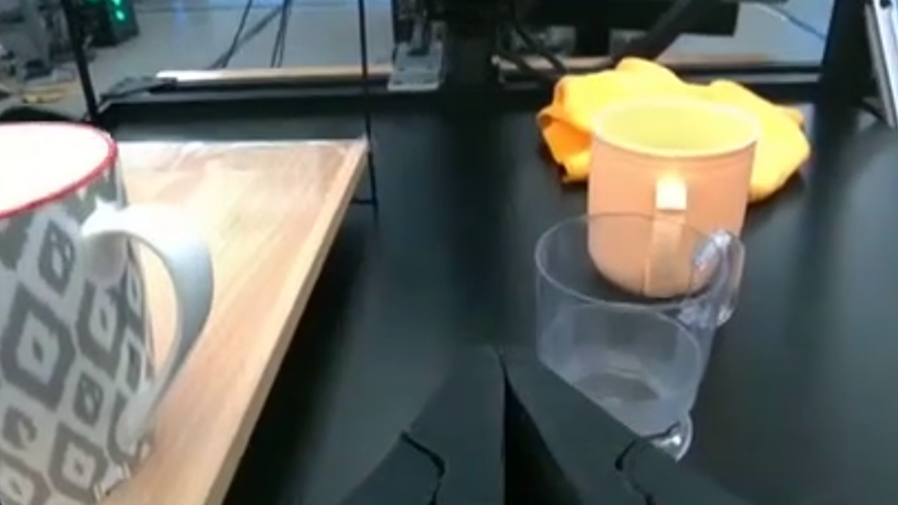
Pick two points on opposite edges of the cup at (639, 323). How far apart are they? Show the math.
True size ≈ 7.1 cm
Endpoints: (536, 291), (709, 346)
Size in pixels = √((709 - 536)² + (346 - 291)²) = 182 px
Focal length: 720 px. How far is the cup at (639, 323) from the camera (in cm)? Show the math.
Distance from the camera = focal length × true size / size in pixels = 720 × 7.1 / 182 = 28.1 cm
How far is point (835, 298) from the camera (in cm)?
39.0
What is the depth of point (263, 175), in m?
0.47
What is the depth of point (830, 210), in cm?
48.0
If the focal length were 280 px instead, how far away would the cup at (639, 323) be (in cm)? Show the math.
Distance from the camera = focal length × true size / size in pixels = 280 × 7.1 / 182 = 10.9 cm
